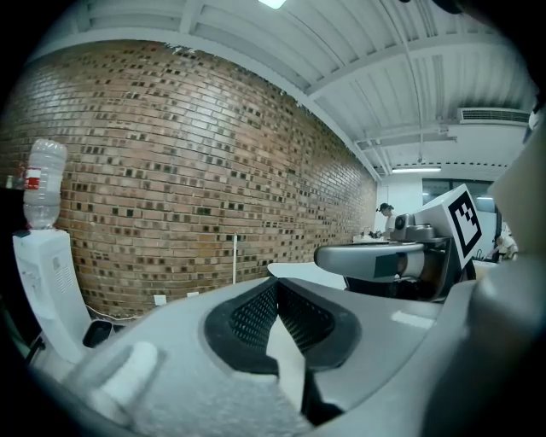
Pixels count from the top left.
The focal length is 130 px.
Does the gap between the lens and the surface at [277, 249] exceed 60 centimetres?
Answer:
yes
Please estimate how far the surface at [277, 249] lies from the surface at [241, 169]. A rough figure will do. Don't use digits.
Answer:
seventy-nine centimetres
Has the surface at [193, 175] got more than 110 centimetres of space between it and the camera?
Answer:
no
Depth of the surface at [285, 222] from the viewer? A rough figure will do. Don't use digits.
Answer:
one hundred twenty-four centimetres
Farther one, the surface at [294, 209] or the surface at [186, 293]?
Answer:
the surface at [294, 209]
